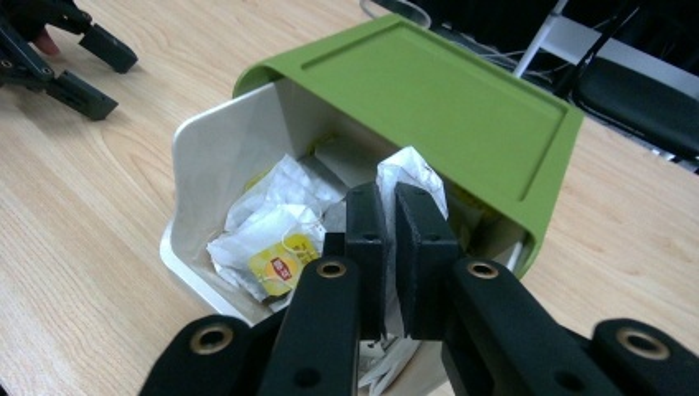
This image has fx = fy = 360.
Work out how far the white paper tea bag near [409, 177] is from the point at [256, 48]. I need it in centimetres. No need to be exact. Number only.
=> 37
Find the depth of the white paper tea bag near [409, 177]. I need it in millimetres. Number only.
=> 115
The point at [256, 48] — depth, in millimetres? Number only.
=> 418
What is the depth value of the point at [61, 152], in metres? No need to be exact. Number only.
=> 0.26
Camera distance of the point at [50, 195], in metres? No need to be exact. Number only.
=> 0.24
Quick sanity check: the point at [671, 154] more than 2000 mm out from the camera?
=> no
